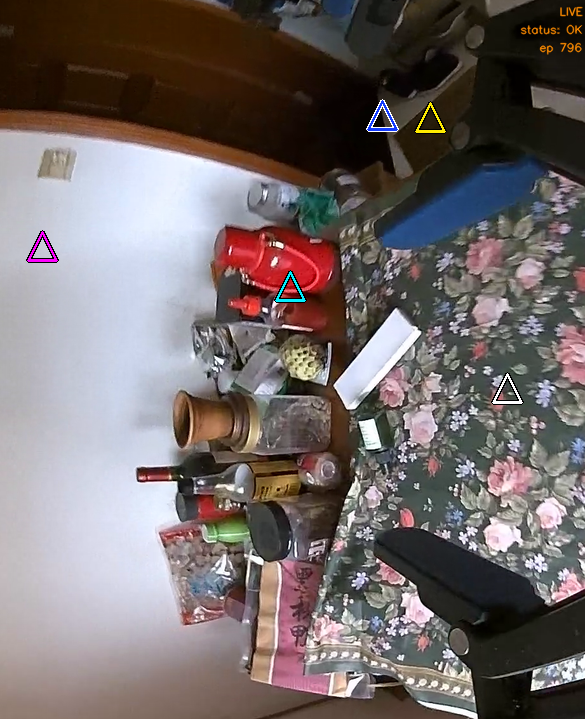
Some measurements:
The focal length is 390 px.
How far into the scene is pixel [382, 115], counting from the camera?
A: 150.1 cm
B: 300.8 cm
A

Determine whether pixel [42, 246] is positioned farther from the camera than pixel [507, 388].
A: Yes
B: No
A

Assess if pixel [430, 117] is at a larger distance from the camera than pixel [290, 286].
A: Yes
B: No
A

